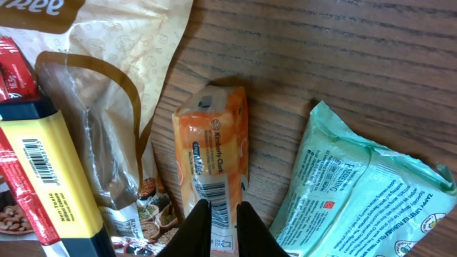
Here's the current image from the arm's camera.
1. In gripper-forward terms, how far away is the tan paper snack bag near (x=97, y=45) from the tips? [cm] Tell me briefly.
3.7 cm forward.
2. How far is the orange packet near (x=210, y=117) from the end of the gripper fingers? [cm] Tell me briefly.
Around 4.0 cm, I'd say.
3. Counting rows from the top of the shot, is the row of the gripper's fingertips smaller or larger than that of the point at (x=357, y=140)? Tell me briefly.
The row number is larger for the gripper's fingertips.
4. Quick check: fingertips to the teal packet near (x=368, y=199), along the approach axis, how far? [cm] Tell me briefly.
Looks like 1.7 cm.
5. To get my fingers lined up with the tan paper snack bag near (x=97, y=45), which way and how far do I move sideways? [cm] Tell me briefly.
It's 5.8 cm to the left.
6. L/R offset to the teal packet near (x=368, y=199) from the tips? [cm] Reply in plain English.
Roughly 7.0 cm to the right for the teal packet near (x=368, y=199).
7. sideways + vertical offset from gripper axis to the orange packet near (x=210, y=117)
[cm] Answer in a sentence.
It's 0.6 cm to the left and 3.7 cm up in the gripper's frame.
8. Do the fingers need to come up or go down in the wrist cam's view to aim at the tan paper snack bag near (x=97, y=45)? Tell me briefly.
Up.
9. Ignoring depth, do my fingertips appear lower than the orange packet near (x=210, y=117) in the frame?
Yes.
